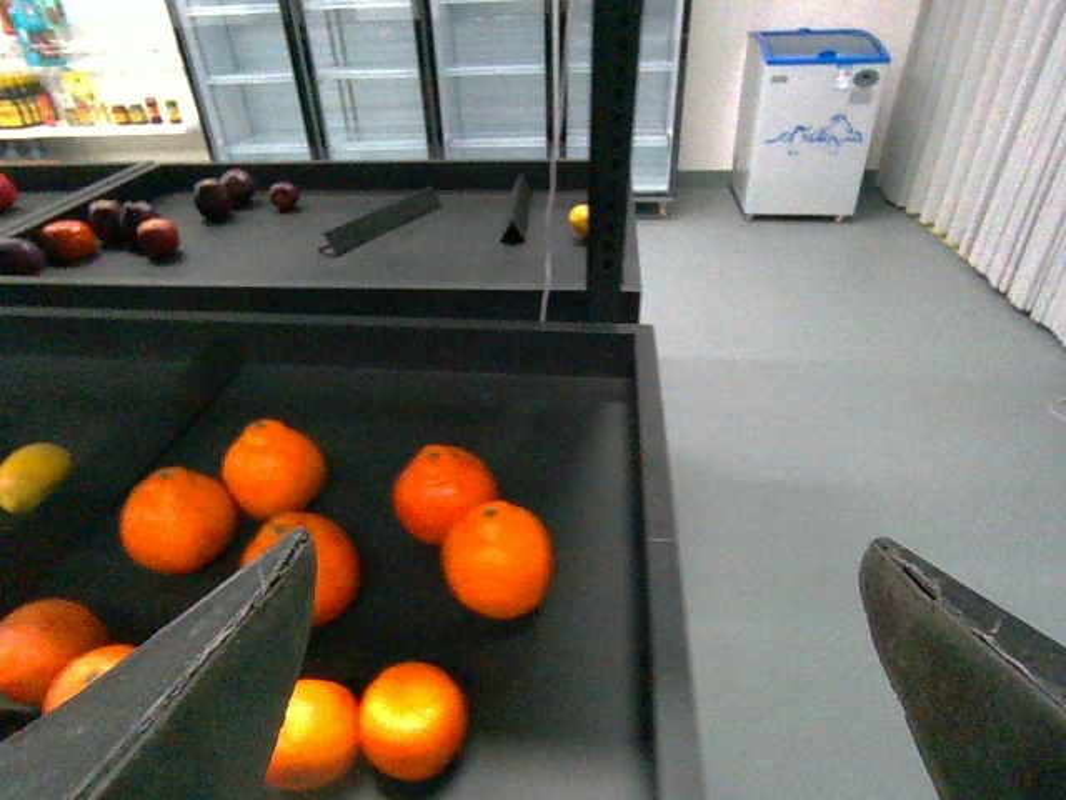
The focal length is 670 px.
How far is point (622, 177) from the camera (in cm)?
81.5
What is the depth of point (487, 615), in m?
0.568
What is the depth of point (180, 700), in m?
0.067
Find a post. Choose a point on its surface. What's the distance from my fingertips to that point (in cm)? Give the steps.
Where the fingertips would meet: pixel (585, 557), depth ≈ 10.0 cm
Post: pixel (613, 149), depth ≈ 79.4 cm
Ahead = object depth - fingertip depth = 79.4 - 10.0 = 69.4 cm
Right of the fingertips ≈ 8.8 cm
Down from the fingertips ≈ -33.3 cm
Distance = √(ahead² + right² + down²) = √(69.4² + 8.8² + (-33.3)²) = 77.5 cm
